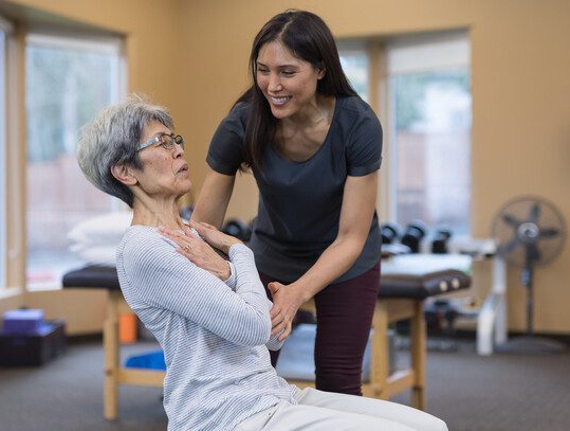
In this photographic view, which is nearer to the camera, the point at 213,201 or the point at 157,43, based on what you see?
the point at 213,201

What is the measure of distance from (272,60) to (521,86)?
4.13m

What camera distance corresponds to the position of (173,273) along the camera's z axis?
57.5 inches

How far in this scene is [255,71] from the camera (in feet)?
6.04

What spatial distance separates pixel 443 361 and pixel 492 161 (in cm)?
145

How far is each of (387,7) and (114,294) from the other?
3185 millimetres

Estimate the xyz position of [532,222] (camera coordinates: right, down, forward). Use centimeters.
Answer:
(144, 4, 520)

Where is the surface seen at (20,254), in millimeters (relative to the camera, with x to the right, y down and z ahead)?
(-1606, 238, 5366)

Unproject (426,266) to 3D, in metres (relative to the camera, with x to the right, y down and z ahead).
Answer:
(0.53, 0.19, 3.35)

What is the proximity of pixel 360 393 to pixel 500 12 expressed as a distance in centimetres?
417

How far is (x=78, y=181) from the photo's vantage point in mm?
5829

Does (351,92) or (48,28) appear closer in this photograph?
(351,92)

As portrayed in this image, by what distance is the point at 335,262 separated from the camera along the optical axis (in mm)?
1846

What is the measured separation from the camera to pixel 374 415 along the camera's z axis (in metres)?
1.58

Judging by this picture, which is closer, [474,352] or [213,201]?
[213,201]

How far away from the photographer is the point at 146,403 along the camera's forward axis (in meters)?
3.80

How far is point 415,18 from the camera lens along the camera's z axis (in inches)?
227

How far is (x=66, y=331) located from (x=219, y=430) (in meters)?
4.15

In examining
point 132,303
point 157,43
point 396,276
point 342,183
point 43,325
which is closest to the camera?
point 132,303

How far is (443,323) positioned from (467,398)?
1762 millimetres

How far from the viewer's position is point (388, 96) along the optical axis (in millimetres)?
6220

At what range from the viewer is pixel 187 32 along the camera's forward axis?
6.34 meters

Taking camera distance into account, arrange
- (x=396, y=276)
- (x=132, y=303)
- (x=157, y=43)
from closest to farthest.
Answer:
1. (x=132, y=303)
2. (x=396, y=276)
3. (x=157, y=43)
